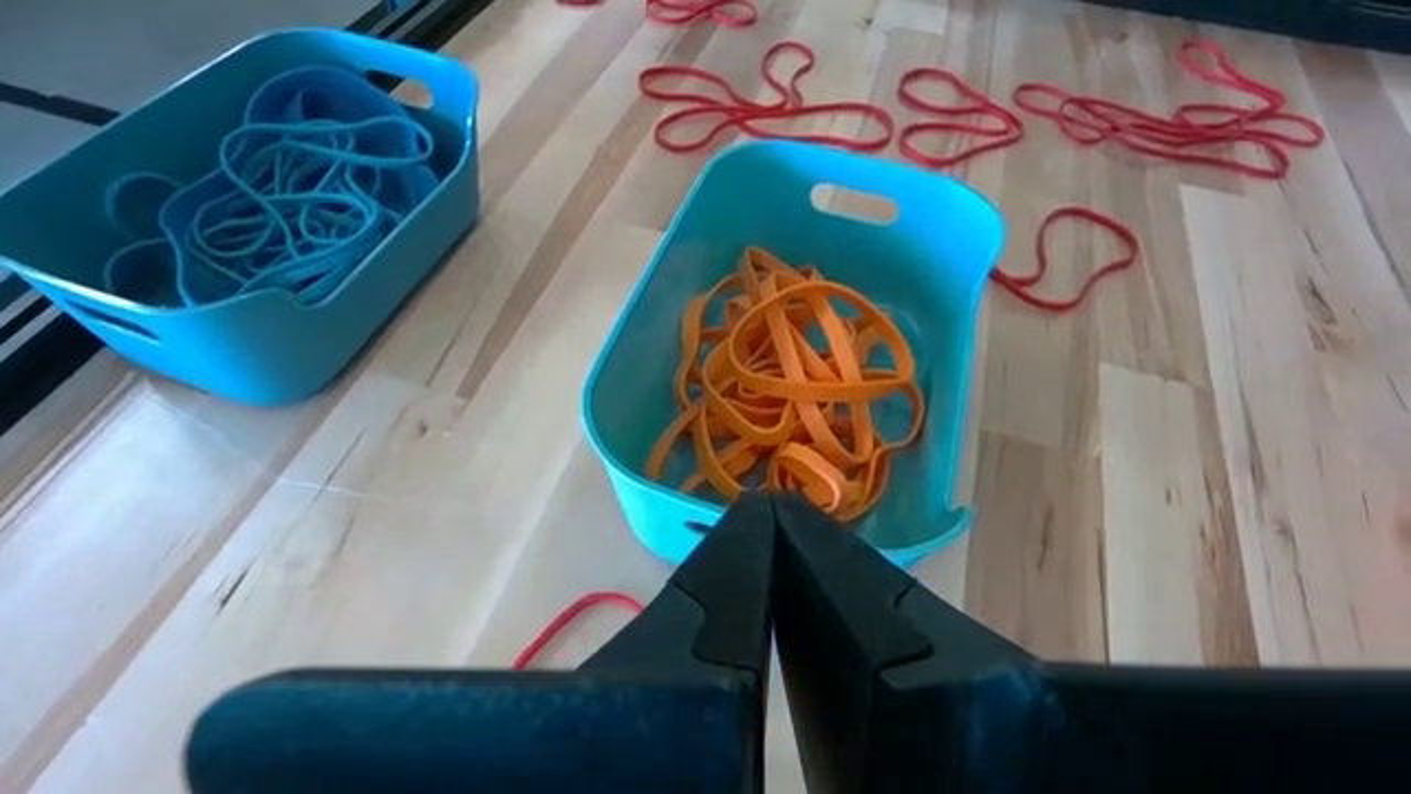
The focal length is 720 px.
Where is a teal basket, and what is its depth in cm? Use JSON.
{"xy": [256, 345], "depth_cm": 21.7}
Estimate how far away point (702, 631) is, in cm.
6.4
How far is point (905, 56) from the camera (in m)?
0.423
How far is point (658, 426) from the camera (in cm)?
23.3
